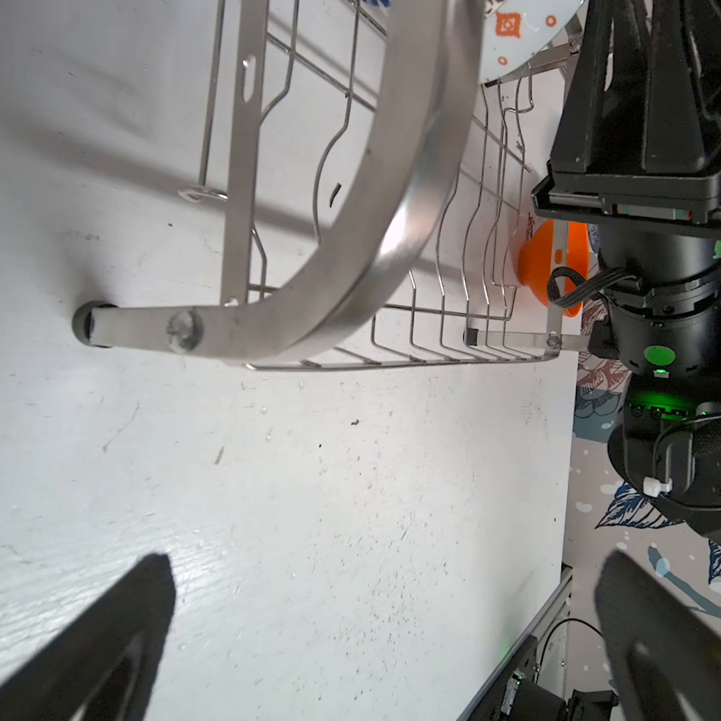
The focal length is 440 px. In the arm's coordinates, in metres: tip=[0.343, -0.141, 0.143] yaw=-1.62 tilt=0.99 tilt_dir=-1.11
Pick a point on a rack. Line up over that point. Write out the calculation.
Rack: pixel (430, 223)
Where the gripper would land: (107, 451)
Error right in the image ≈ -0.007 m (as if seen from straight overhead; perspective puts the point's pixel right of the landing spot)
Error up in the image ≈ 0.068 m
Image right, in the arm's axes = (cos(yaw), sin(yaw)) = (cos(-1.62), sin(-1.62)) = (-0.049, -0.999)
Image up, in the arm's axes = (-sin(yaw), cos(yaw)) = (0.999, -0.049)
Move = error right · image right + error up · image up = -0.007 · (-0.049, -0.999) + 0.068 · (0.999, -0.049) = (0.068, 0.004) m
Goal = tip + move = (0.343, -0.141) + (0.068, 0.004) = (0.411, -0.137) m
Length of the move = √(0.068² + 0.004²) = 0.068 m
Lined up before moving (within 0.02 m)? 0.068 ≥ 0.02, so no
